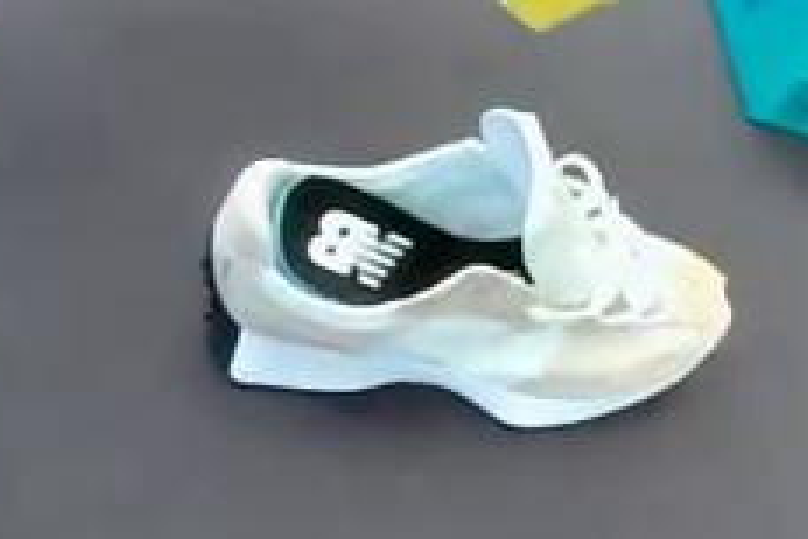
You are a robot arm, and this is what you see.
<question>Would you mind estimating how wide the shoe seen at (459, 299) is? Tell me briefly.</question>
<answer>Width-wise, the shoe seen at (459, 299) comes in at 0.133m.</answer>
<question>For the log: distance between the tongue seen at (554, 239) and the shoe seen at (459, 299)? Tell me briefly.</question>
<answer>The tongue seen at (554, 239) and the shoe seen at (459, 299) are 0.048m apart.</answer>
